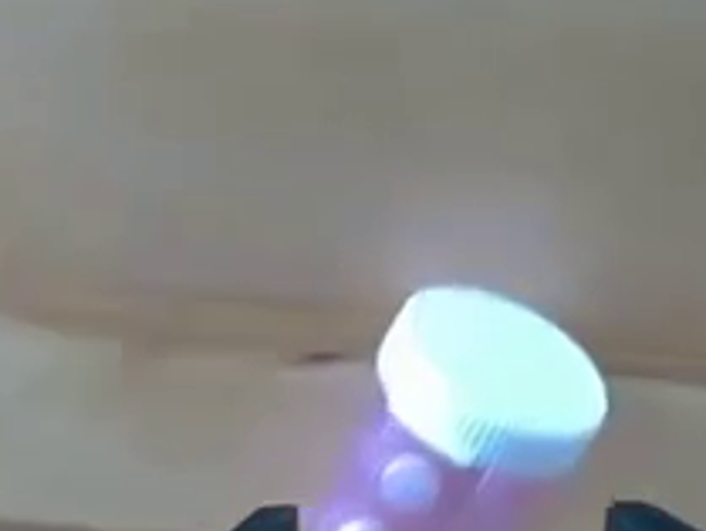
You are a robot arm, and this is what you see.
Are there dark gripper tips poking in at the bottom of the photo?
Yes, two dark tips are partly visible along the bottom edge.
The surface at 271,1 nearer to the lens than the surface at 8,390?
yes
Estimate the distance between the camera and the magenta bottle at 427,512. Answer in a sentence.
From where the picture was taken, the magenta bottle at 427,512 is about 0.148 metres away.
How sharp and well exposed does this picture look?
It is blurry and low in detail, and the cap is overexposed with a glow around it.
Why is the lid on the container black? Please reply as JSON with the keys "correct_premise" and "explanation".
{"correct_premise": false, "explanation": "The lid isn't black; it is white, with a bright bluish-green tint."}
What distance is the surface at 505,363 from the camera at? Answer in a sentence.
From the lens, the surface at 505,363 is about 0.139 metres away.
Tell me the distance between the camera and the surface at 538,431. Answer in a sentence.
The camera sees the surface at 538,431 at a depth of 0.138 metres.
